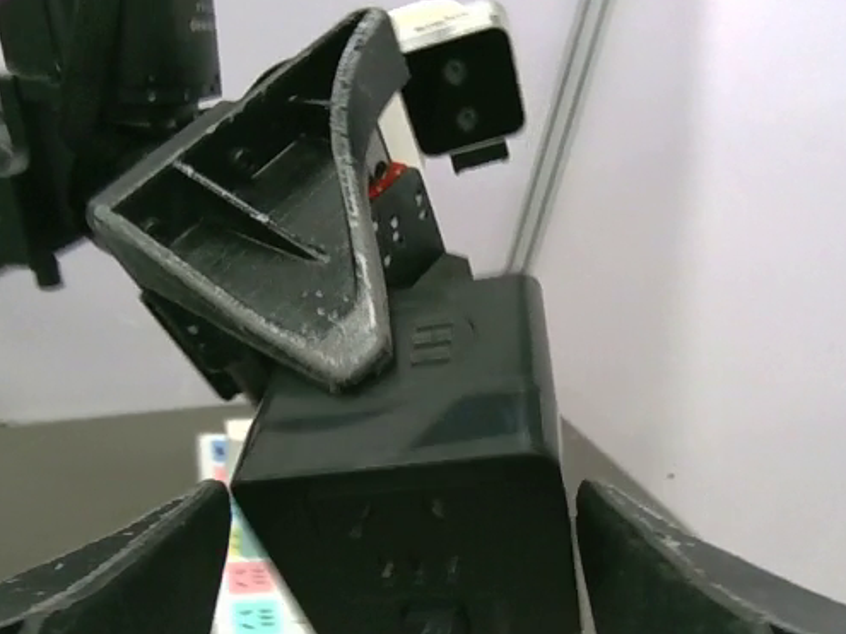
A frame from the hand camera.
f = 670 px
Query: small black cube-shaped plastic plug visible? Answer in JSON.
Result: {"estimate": true}
